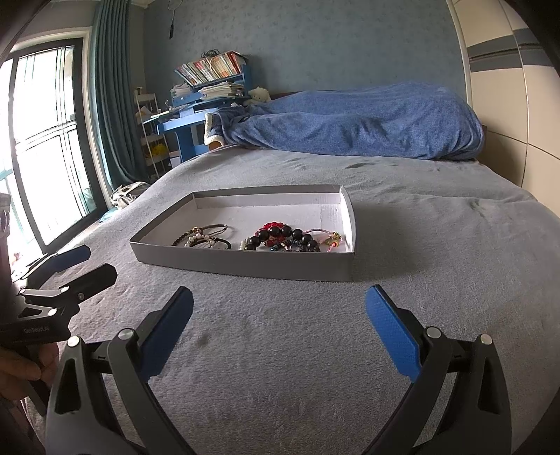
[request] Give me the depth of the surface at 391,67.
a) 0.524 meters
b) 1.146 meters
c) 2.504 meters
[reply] b) 1.146 meters
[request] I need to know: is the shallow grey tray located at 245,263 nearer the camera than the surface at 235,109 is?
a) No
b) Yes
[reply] b) Yes
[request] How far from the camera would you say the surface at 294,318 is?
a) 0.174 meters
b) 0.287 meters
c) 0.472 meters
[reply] a) 0.174 meters
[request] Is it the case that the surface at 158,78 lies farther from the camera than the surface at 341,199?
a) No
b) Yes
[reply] b) Yes
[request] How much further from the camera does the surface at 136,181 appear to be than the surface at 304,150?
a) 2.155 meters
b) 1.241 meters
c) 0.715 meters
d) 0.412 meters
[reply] c) 0.715 meters
